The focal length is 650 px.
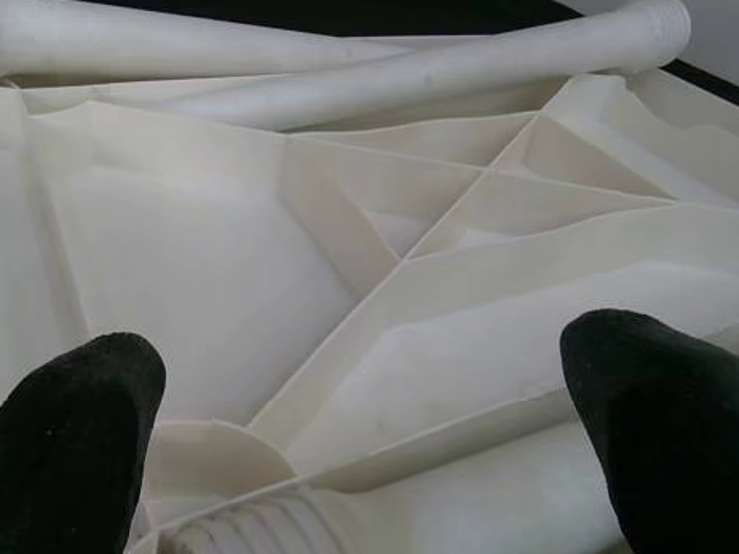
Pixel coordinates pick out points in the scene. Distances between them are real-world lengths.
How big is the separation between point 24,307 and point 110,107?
0.132 m

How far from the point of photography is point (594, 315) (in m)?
0.102

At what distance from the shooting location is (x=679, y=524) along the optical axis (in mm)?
76

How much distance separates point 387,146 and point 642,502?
1.004 feet

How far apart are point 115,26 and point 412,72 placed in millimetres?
175

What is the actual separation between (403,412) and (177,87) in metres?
0.220

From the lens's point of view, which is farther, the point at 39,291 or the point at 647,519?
the point at 39,291

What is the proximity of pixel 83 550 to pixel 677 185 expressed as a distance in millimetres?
446

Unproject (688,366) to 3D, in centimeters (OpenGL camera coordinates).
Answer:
(3.7, -1.0, -7.9)

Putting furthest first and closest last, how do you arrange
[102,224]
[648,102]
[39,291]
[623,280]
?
1. [648,102]
2. [623,280]
3. [102,224]
4. [39,291]

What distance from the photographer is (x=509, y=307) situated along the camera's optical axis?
0.300m

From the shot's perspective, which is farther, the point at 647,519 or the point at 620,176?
the point at 620,176

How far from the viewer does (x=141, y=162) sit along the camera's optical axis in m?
0.319

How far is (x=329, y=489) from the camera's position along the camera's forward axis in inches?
6.90

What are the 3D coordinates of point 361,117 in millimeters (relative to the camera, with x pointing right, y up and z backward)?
(-5, 95, -393)

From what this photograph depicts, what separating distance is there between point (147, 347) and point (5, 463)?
0.128ft

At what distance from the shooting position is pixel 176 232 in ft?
0.956

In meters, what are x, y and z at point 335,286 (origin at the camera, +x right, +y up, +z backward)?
(-0.015, -0.005, -0.284)

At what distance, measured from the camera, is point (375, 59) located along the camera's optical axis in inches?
16.07

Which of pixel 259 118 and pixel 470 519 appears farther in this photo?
pixel 259 118

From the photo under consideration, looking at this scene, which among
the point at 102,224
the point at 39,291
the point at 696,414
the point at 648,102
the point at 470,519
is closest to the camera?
the point at 696,414

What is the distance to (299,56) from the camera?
0.391m

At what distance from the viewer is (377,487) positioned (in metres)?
0.179
